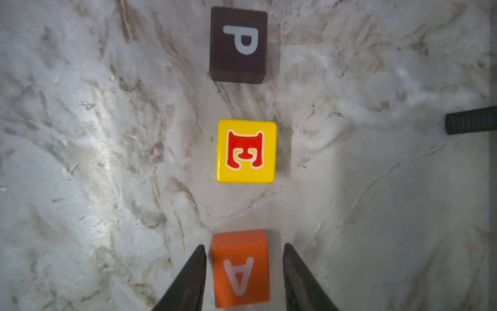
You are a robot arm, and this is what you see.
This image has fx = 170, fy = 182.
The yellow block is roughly 3 cm across.
